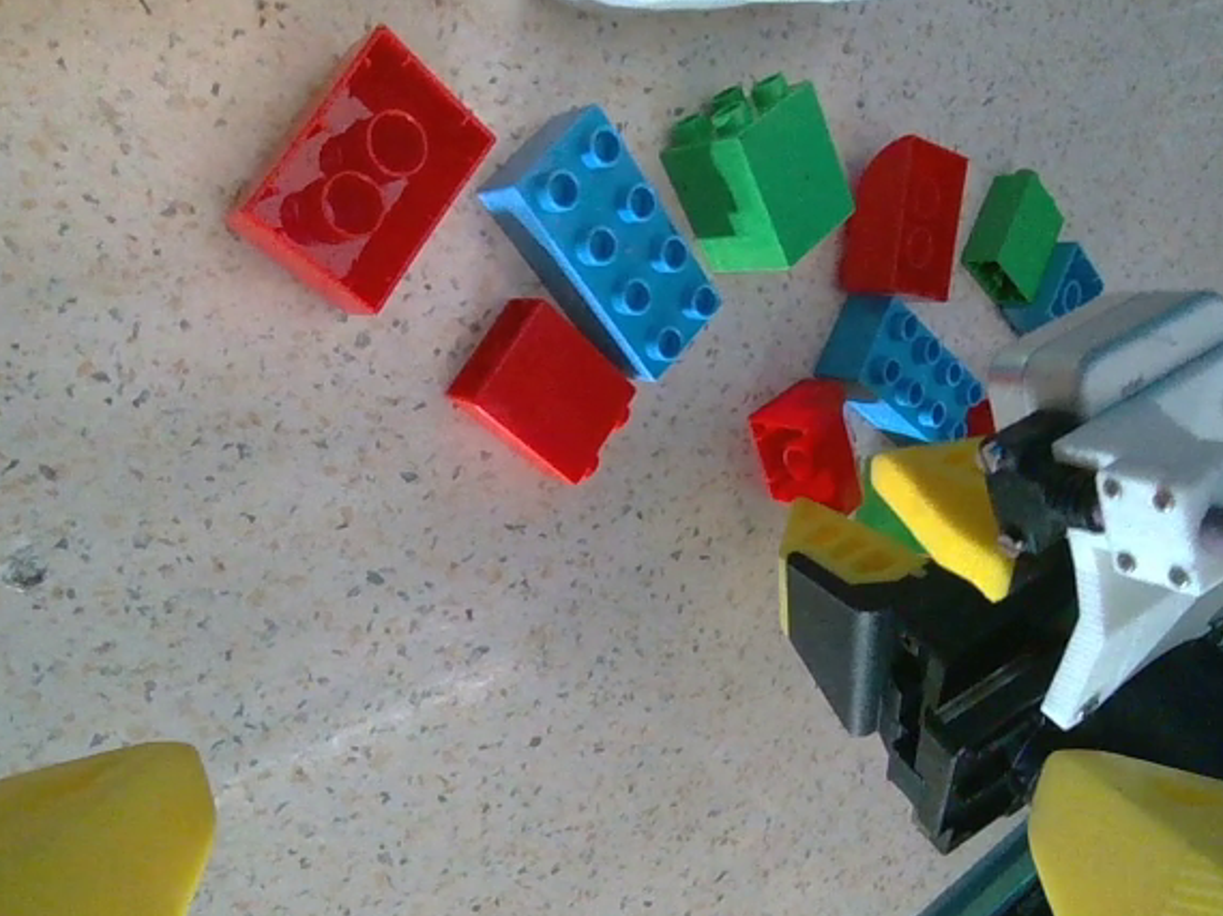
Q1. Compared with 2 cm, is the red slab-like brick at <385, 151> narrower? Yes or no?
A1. No

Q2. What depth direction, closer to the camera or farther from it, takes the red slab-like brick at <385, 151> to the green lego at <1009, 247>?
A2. Farther

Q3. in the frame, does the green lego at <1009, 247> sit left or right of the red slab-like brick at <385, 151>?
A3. Right

